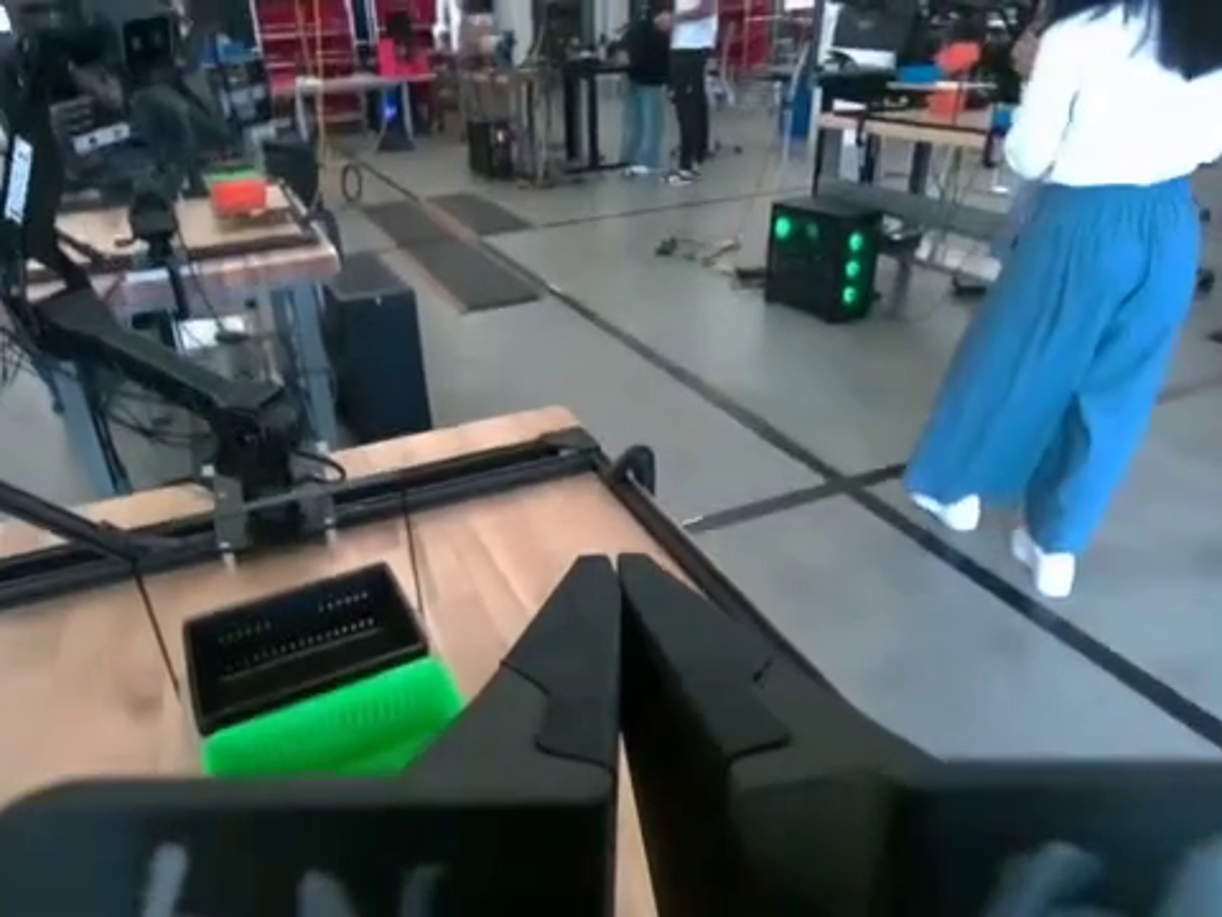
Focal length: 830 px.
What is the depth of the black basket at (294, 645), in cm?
58.7
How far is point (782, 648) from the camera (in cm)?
70.5
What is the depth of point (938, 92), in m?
3.557
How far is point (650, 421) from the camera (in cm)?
310.3
